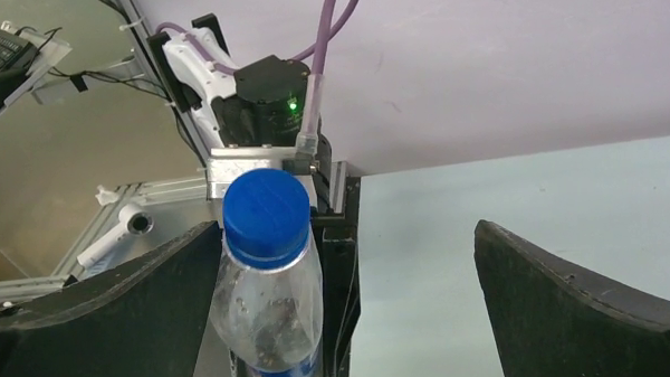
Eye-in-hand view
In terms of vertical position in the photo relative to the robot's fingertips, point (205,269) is further down.
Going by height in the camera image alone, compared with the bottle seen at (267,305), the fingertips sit higher.
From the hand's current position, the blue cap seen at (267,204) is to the left.
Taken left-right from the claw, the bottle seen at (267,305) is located 3.1 cm to the left.
